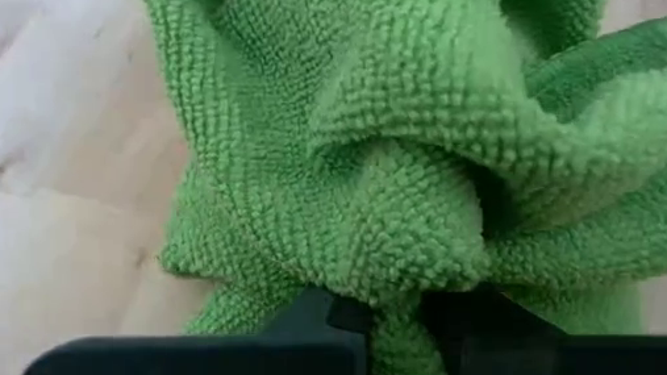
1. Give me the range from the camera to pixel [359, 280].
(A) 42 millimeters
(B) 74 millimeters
B
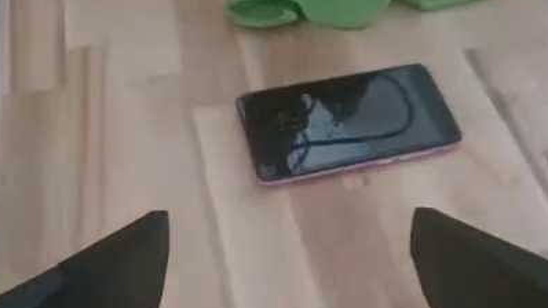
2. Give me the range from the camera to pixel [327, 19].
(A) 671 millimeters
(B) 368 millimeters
B
